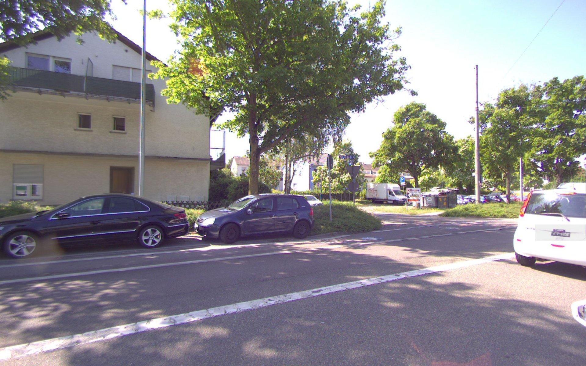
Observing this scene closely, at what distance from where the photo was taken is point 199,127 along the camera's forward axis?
1825cm

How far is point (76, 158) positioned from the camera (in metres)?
15.9

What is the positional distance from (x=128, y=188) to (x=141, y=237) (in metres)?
9.78

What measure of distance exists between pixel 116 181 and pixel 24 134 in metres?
4.60

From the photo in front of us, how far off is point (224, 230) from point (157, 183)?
10157 mm

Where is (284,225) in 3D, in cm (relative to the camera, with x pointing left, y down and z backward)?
(36, 133, -1021)

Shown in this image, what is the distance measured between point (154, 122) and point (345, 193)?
114ft

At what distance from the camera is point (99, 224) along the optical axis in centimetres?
779

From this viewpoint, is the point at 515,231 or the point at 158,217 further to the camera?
the point at 158,217

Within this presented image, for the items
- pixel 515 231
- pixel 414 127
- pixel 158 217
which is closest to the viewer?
pixel 515 231

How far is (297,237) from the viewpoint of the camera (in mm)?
10184

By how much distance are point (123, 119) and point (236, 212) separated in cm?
1144

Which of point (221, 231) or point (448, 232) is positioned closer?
point (221, 231)

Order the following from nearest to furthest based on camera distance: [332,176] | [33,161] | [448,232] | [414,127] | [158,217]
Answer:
[158,217] → [448,232] → [33,161] → [414,127] → [332,176]

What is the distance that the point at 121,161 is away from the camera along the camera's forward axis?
1665 cm

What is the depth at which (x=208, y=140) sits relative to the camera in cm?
1955

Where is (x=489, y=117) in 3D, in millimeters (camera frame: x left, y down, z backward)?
(-14510, -4878, -22456)

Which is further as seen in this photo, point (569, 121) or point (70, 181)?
point (569, 121)

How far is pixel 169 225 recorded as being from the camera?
861 centimetres

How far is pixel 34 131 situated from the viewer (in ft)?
49.8

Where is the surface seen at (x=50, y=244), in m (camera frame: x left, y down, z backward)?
(5.80, 1.36, -7.12)

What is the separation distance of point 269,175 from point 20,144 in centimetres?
1642

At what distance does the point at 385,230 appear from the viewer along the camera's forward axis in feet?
39.0
